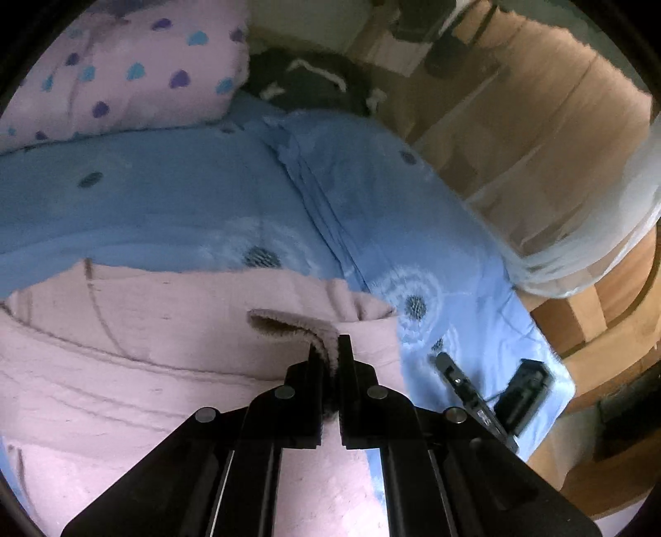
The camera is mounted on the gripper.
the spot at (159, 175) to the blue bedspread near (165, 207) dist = 3.7in.
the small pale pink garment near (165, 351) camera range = 8.5in.
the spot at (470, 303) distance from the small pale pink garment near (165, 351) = 20.0in.
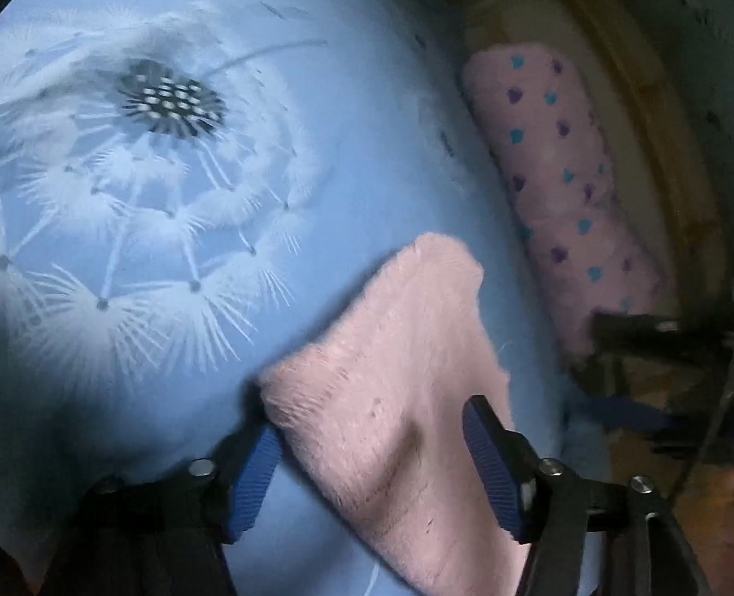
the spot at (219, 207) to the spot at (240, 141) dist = 1.5in.
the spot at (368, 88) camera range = 10.5in.
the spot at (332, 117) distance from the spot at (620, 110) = 56.7in.
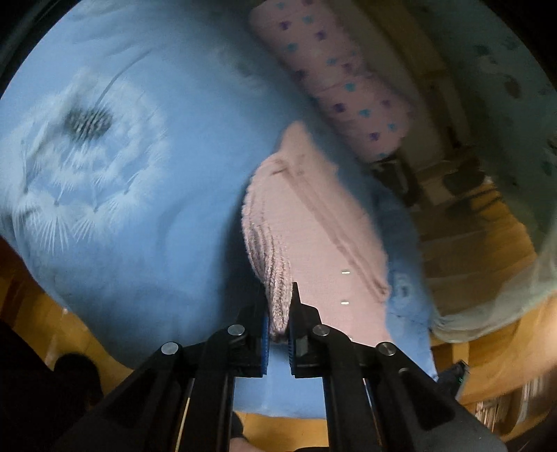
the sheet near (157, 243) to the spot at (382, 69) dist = 59.2in.
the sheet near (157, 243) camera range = 5.7in.
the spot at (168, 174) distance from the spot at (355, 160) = 33.3in.
